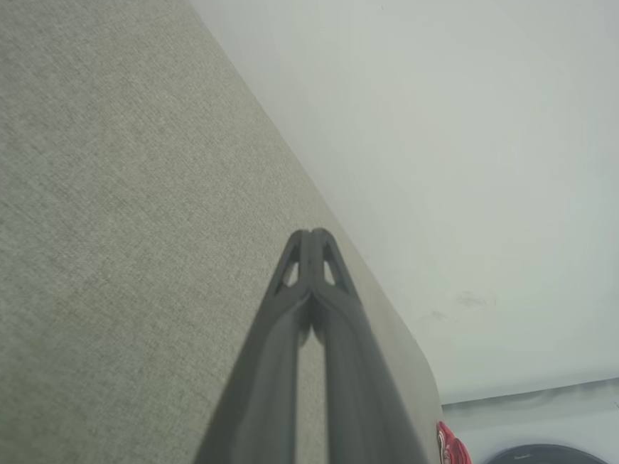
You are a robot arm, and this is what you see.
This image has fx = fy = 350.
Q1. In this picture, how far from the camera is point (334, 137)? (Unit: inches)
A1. 25.2

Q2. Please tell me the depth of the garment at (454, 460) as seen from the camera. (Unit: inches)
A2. 21.8

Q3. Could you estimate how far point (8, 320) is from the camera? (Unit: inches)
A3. 5.4

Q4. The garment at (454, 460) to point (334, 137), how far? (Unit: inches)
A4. 22.7

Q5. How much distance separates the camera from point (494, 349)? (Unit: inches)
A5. 40.1

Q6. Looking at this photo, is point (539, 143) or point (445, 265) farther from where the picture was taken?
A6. point (445, 265)

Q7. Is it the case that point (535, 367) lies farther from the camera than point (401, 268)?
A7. yes

